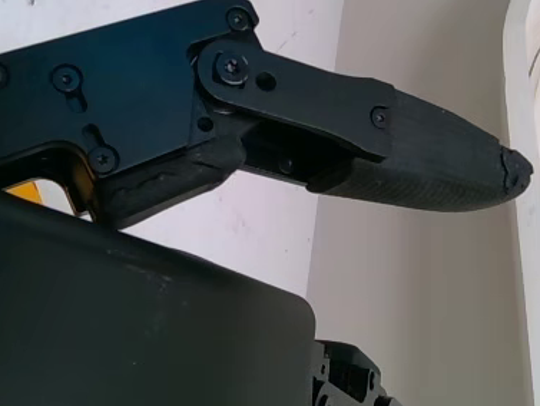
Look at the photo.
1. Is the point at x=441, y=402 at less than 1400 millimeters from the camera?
Yes.
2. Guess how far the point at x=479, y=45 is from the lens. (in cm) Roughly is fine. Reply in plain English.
The point at x=479, y=45 appears at a camera distance of 104 centimeters.
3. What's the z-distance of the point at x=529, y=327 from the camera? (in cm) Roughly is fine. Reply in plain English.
The distance from the camera to the point at x=529, y=327 is 68 centimeters.
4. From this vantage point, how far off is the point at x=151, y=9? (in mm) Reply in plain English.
The distance between the lens and the point at x=151, y=9 is 371 millimeters.
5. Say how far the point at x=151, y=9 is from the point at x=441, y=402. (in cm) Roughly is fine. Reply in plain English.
A string stretched from the point at x=151, y=9 to the point at x=441, y=402 would measure 67 centimeters.
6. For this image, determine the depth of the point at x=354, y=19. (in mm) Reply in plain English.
The estimated depth of the point at x=354, y=19 from the camera is 1138 millimeters.
